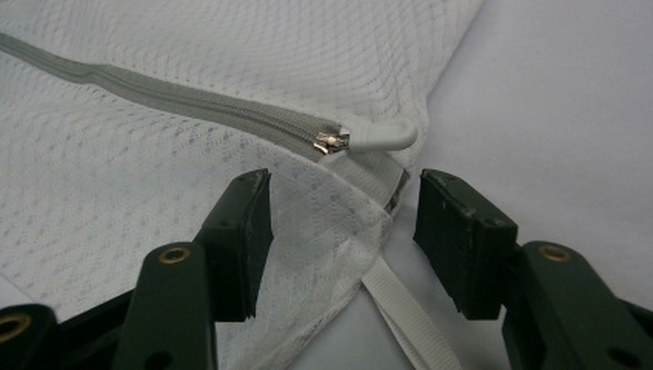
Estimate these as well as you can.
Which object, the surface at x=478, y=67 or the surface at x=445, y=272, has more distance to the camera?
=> the surface at x=478, y=67
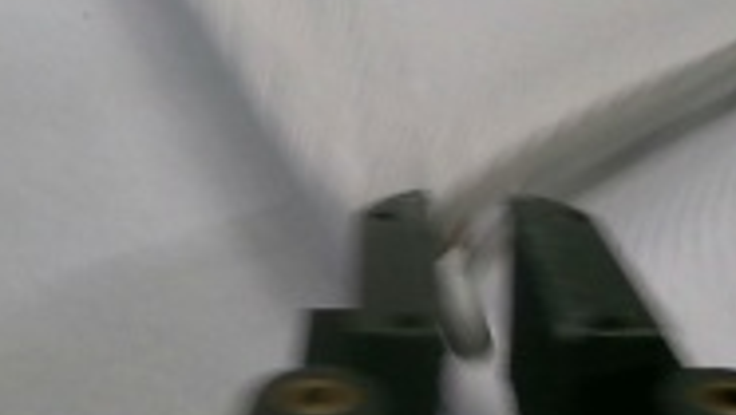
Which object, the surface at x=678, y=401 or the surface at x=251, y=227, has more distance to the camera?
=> the surface at x=251, y=227
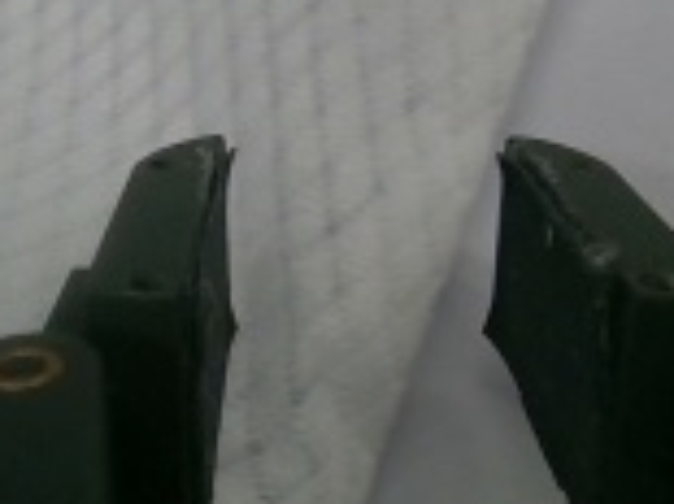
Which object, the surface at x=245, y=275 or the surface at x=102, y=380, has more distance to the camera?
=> the surface at x=245, y=275
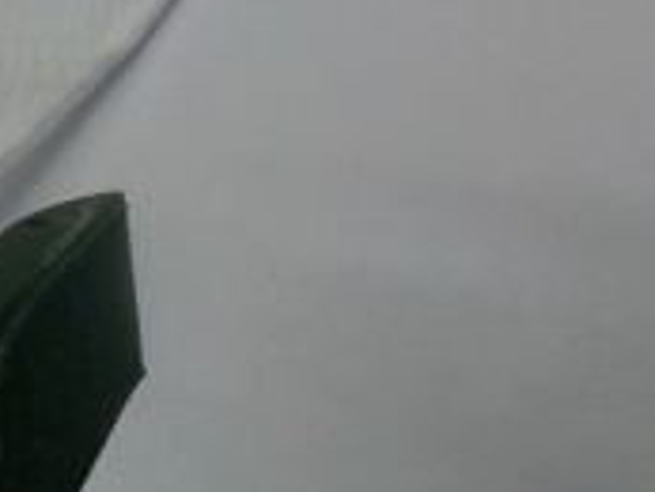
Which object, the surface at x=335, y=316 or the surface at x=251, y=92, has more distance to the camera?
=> the surface at x=251, y=92
